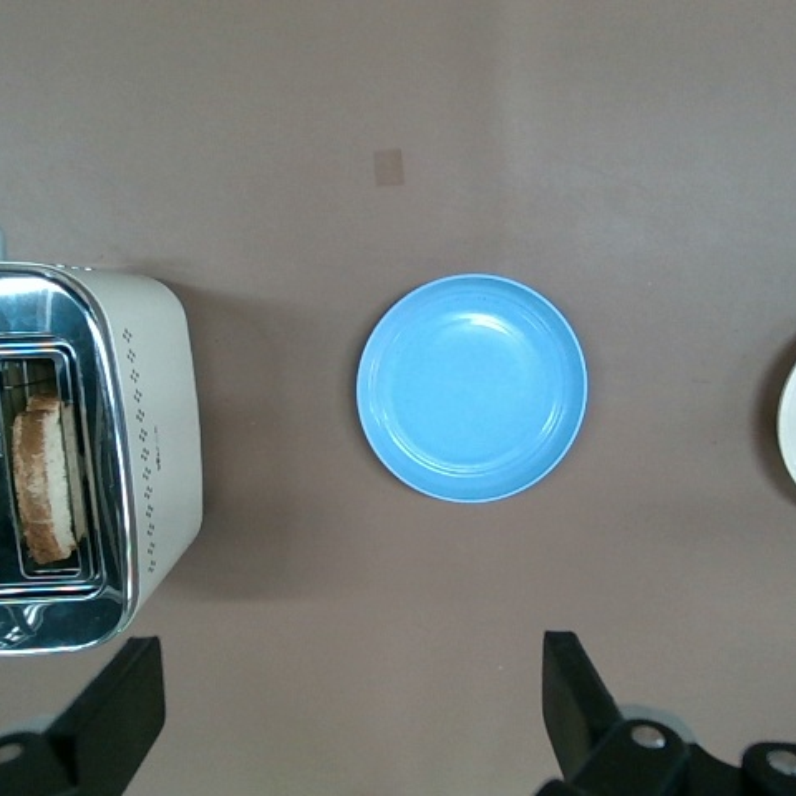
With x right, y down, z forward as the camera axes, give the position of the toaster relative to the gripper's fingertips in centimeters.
[-22.2, -10.6, 21.1]
